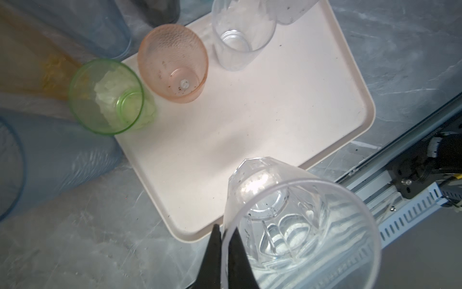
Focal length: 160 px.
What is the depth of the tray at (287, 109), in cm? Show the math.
True size ≈ 38.4 cm
Opposite edges: (135, 170), (343, 35)
Apparent size = √((343 − 135)² + (170 − 35)²) = 248 px
Depth = focal length × true size ÷ apparent size = 160 × 38.4 ÷ 248 = 24.8 cm
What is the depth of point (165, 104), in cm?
24.9
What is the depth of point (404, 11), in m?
0.285
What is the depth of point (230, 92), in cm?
25.7
